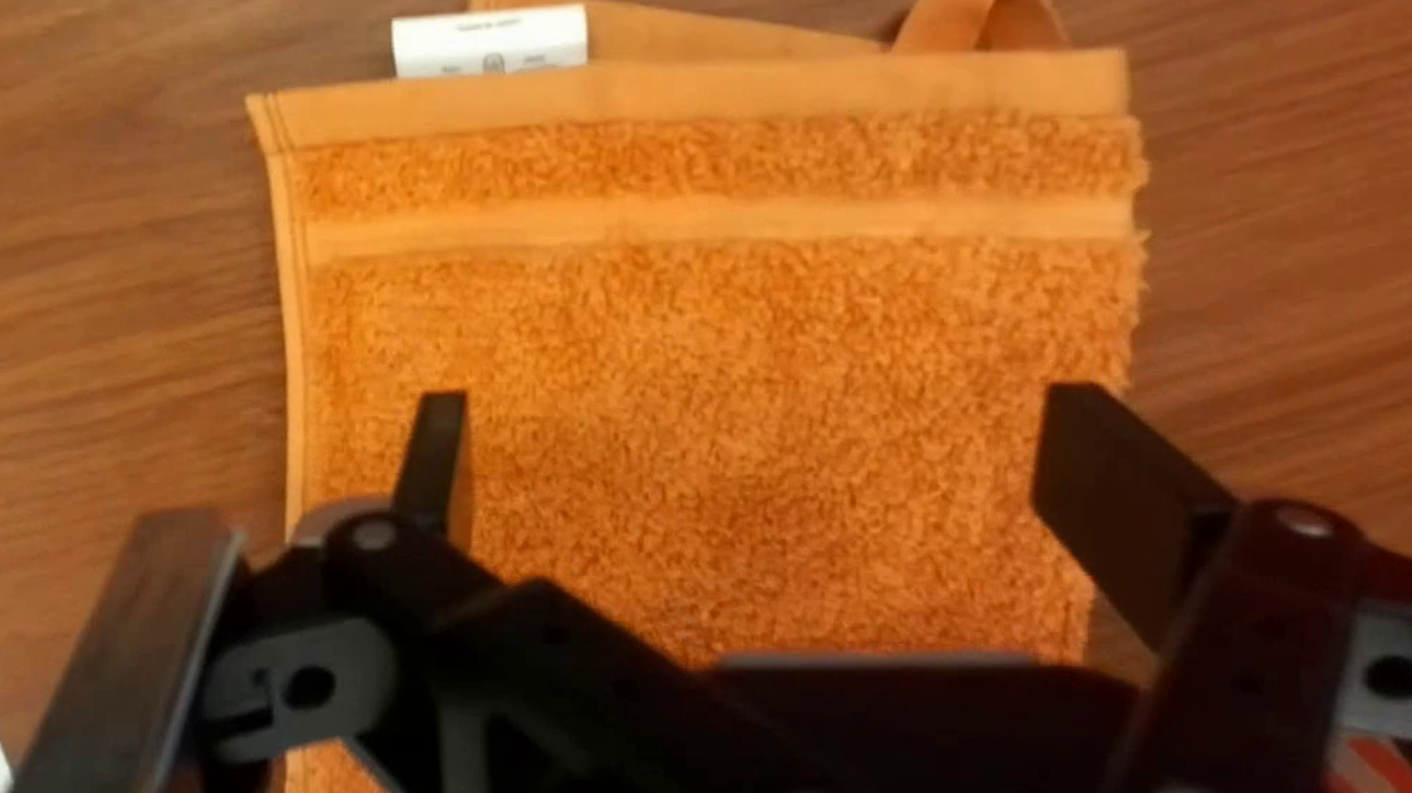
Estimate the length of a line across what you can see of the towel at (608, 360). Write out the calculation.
Actual span ≈ 18.3 cm
Endpoints: (288, 392), (1136, 308)
Span in pixels = √((1136 − 288)² + (392 − 308)²) = 852 px
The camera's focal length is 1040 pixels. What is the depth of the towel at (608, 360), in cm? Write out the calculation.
Depth = focal length × actual span ÷ span in pixels = 1040 × 18.3 ÷ 852 = 22.3 cm
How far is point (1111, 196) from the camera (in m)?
0.213
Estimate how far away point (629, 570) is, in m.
0.237
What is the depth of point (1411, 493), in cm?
25.0
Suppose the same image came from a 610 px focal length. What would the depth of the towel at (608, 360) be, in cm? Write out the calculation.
Depth = focal length × actual span ÷ span in pixels = 610 × 18.3 ÷ 852 = 13.1 cm
